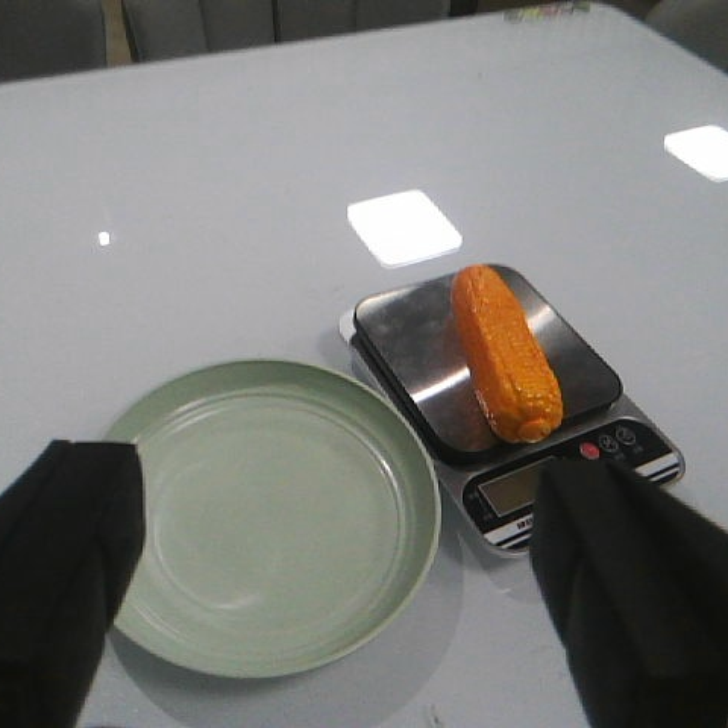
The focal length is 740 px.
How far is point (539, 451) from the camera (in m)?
0.443
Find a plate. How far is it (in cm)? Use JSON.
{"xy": [291, 486], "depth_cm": 43.5}
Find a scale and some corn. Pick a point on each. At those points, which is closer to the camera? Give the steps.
Scale: pixel (399, 334), depth ≈ 48.3 cm
Corn: pixel (514, 379), depth ≈ 41.0 cm
Compare the depths: 41.0 < 48.3
Closer to the camera: corn
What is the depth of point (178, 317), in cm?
53.6
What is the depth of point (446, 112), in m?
0.784
